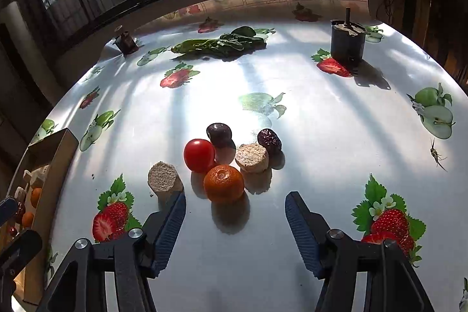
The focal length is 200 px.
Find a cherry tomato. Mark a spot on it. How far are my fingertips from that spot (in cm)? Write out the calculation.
Where the fingertips would meet: at (236, 196), depth ≈ 12.9 cm
Cherry tomato: at (198, 151), depth ≈ 17.2 cm
Ahead = object depth - fingertip depth = 17.2 - 12.9 = 4.3 cm
Right of the fingertips ≈ -3.2 cm
Down from the fingertips ≈ -2.8 cm
Distance = √(ahead² + right² + down²) = √(4.3² + (-3.2)² + (-2.8)²) = 6.0 cm
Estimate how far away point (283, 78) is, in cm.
25.6
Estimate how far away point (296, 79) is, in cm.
25.0
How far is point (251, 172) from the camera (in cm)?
17.6
